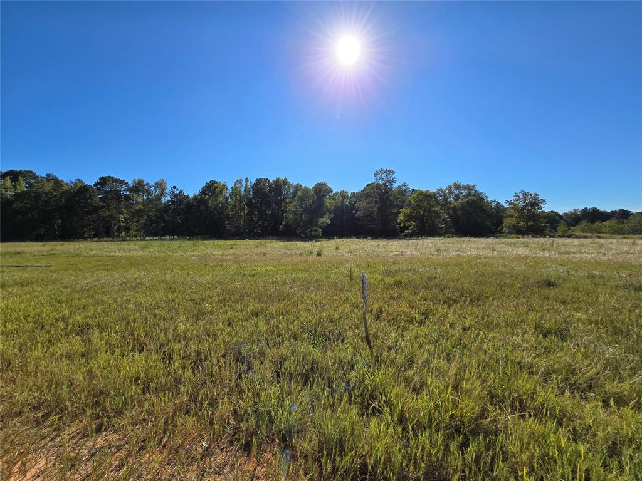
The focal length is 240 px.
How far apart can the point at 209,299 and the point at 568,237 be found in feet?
241

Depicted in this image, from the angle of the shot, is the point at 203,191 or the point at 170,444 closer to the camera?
the point at 170,444

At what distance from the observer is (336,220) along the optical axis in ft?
262

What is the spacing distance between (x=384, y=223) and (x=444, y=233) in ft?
59.2

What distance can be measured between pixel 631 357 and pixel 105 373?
764 cm

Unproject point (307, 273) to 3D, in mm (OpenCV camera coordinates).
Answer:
(-676, 1650, 12039)

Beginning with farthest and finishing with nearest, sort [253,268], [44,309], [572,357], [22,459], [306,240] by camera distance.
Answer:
1. [306,240]
2. [253,268]
3. [44,309]
4. [572,357]
5. [22,459]

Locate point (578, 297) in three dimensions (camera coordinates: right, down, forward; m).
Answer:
(7.28, 1.62, 6.78)

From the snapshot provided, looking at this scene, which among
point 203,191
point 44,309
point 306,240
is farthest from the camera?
point 203,191

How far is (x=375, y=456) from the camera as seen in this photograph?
6.82 feet

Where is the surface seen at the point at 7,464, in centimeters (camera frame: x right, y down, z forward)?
(-280, 200, 215)

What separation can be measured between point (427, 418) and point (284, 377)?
1780 millimetres

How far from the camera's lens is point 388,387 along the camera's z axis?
2875 millimetres

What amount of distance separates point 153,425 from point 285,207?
77.4 meters

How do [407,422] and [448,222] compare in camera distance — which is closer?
[407,422]

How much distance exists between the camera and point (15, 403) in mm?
2832

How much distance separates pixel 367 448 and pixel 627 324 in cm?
649

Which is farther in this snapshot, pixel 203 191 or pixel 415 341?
pixel 203 191

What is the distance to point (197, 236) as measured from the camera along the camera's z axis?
2881 inches

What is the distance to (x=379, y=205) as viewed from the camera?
235ft

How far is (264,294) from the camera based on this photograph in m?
7.59

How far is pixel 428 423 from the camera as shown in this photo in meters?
2.46

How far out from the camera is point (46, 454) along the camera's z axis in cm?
225
